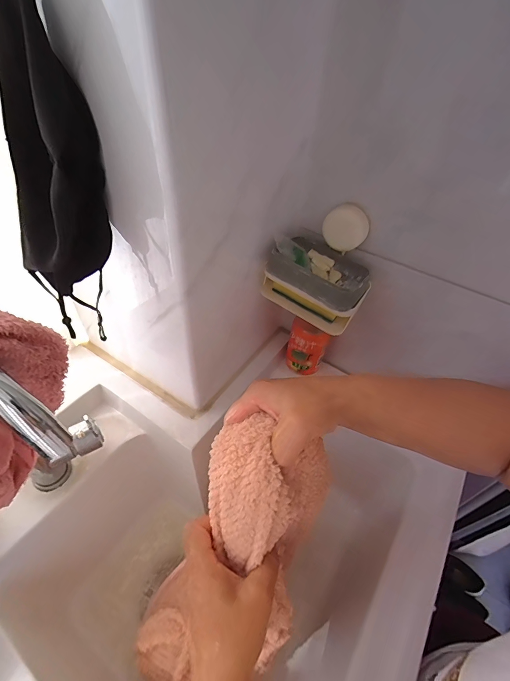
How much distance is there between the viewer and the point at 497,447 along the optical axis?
29.9cm

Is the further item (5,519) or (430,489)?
(430,489)

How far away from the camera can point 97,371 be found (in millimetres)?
532

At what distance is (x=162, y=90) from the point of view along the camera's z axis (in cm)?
22.5

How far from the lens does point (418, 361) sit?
489 mm

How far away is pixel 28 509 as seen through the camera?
41.5 centimetres

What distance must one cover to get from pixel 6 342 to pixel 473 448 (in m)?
0.391

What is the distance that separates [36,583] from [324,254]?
59.2 cm

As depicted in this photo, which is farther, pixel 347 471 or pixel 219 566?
pixel 347 471

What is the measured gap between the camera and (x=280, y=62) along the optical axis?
1.407 ft

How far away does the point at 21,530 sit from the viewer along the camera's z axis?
1.305 feet

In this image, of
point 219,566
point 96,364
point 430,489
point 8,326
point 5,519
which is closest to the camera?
point 8,326

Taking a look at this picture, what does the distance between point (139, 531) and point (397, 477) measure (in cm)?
41.3

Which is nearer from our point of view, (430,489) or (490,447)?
(490,447)

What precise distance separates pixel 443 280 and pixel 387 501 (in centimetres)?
32.6

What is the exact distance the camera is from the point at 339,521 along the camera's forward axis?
0.604m

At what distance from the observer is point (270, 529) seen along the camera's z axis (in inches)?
10.31

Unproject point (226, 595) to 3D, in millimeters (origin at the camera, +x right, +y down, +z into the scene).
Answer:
(-21, 192, 251)

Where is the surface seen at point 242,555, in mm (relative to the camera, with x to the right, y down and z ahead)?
(-10, 179, 278)

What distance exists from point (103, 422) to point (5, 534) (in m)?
0.168

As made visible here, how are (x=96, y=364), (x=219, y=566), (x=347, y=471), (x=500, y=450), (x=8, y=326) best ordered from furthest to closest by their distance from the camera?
(x=347, y=471)
(x=96, y=364)
(x=500, y=450)
(x=219, y=566)
(x=8, y=326)

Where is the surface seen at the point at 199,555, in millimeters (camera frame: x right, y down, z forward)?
(-44, 172, 266)

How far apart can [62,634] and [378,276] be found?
2.074 ft
